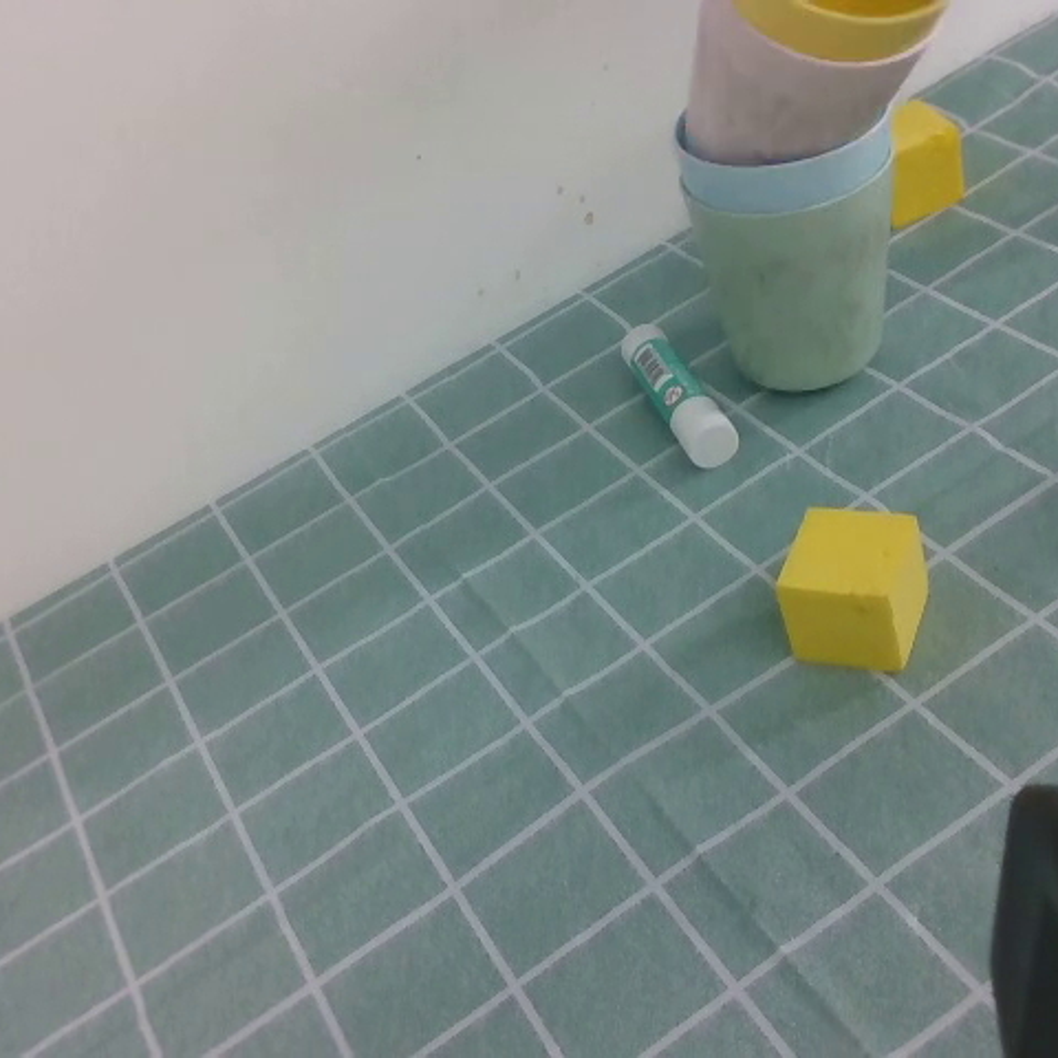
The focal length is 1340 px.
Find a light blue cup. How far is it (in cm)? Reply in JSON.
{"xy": [814, 181], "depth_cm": 44.9}
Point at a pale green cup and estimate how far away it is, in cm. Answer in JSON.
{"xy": [794, 276], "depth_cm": 47.4}
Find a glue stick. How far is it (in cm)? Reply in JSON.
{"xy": [706, 435], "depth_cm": 49.9}
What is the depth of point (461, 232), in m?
0.585
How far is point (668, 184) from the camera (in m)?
0.627
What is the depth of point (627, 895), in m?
0.382
